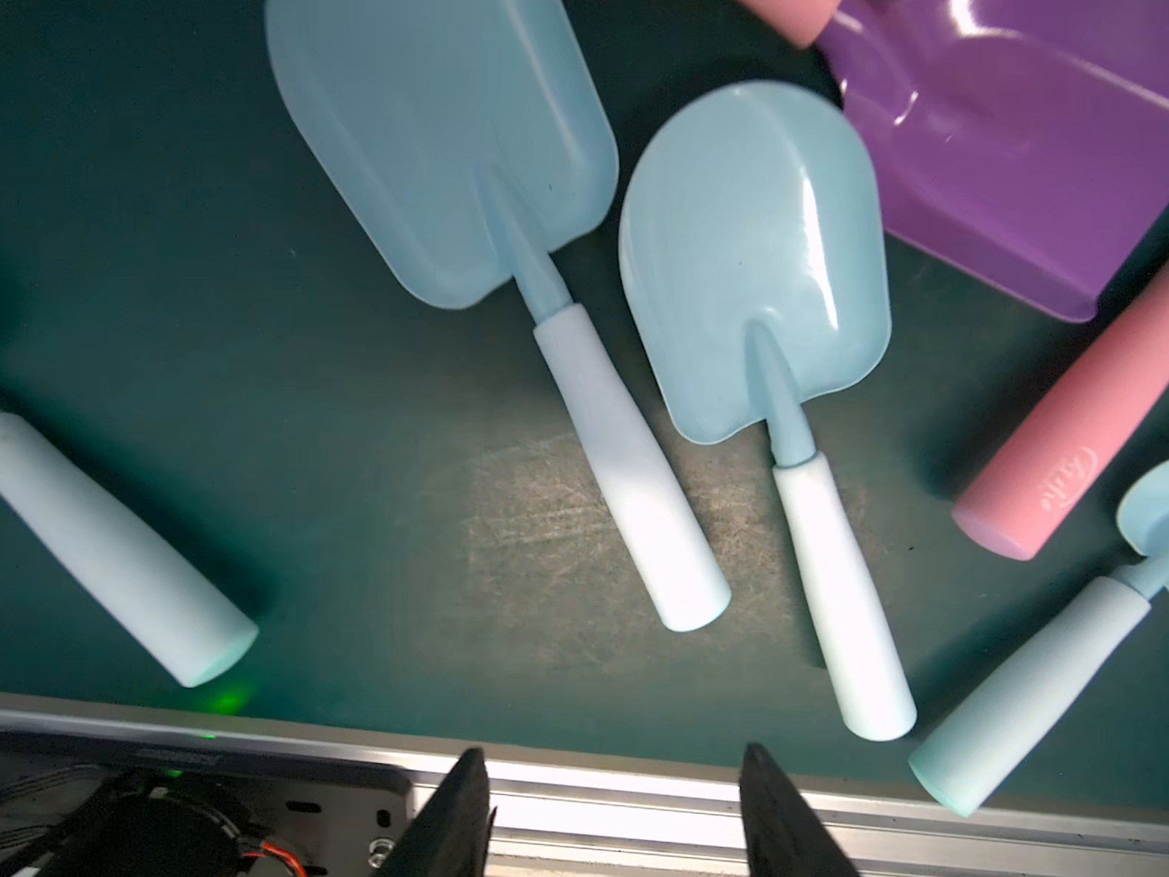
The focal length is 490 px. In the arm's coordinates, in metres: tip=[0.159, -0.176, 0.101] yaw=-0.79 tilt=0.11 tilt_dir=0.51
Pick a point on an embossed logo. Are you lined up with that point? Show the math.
Embossed logo: at (1064, 482)
Where the gripper would land: (609, 510)
Gap right in the image ≈ 0.141 m
Gap up in the image ≈ 0.020 m
Image right, in the arm's axes = (cos(yaw), sin(yaw)) = (cos(-0.79), sin(-0.79)) = (0.704, -0.710)
Image up, in the arm's axes = (-sin(yaw), cos(yaw)) = (0.710, 0.704)
Move = gap right × image right + gap up × image up = 0.141 × (0.704, -0.710) + 0.020 × (0.710, 0.704) = (0.113, -0.086) m
New position = tip + move = (0.159, -0.176) + (0.113, -0.086) = (0.272, -0.262) m
Length of the move = √(0.113² + (-0.086)²) = 0.142 m
Lined up (within 0.02 m)? 0.142 ≥ 0.02, so no
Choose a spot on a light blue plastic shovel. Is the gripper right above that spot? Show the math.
Light blue plastic shovel: at (752, 257)
Where the gripper would land: (609, 510)
Gap right in the image ≈ 0.042 m
Gap up in the image ≈ 0.082 m
Image right, in the arm's axes = (cos(yaw), sin(yaw)) = (cos(-0.79), sin(-0.79)) = (0.704, -0.710)
Image up, in the arm's axes = (-sin(yaw), cos(yaw)) = (0.710, 0.704)
Move = gap right × image right + gap up × image up = 0.042 × (0.704, -0.710) + 0.082 × (0.710, 0.704) = (0.088, 0.028) m
New position = tip + move = (0.159, -0.176) + (0.088, 0.028) = (0.247, -0.148) m
Length of the move = √(0.088² + 0.028²) = 0.092 m
Lined up (within 0.02 m)? 0.092 ≥ 0.02, so no
